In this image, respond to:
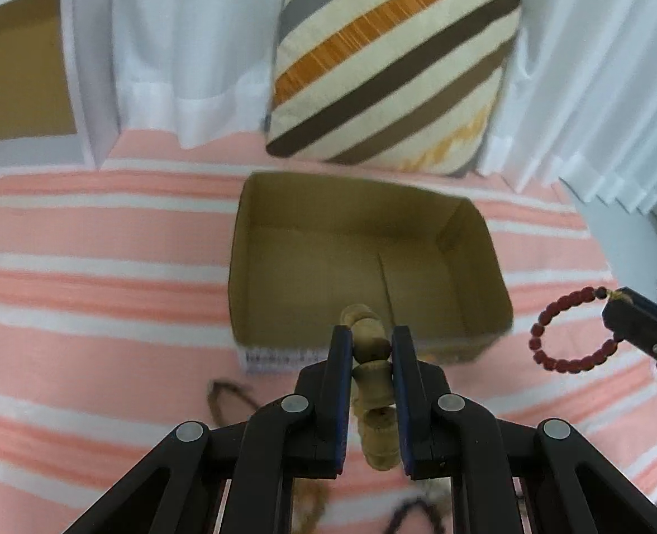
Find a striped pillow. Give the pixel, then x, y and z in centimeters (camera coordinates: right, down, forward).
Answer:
(394, 46), at (8.5, -30.8, 40.4)

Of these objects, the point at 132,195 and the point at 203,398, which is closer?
the point at 203,398

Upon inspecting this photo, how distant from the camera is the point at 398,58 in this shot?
0.42m

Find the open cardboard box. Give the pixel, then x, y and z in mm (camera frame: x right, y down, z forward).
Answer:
(473, 270), at (182, 5, 408)

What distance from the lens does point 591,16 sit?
12.94 inches

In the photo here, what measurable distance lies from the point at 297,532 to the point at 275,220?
35.2 centimetres

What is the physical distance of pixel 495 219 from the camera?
0.56 meters

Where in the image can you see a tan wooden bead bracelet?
[372,415]

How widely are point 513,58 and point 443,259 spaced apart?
1.251 ft

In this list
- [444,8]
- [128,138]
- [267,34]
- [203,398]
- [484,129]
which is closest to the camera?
[203,398]

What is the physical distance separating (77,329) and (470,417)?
396mm

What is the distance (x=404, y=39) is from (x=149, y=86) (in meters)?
0.41

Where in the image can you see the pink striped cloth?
[65,270]

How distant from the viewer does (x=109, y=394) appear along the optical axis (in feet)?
0.92

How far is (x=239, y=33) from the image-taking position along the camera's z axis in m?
0.40

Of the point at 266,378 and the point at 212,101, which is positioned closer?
the point at 266,378

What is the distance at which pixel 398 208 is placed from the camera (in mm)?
427

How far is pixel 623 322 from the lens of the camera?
5.21 inches

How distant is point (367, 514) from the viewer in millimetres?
264

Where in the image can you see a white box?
(9, 74)

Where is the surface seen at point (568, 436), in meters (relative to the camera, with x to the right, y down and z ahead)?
(0.053, 0.040, 0.057)

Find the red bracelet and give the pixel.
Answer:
[567, 334]

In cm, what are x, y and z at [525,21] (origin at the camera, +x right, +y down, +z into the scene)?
(32.7, -42.1, 40.5)
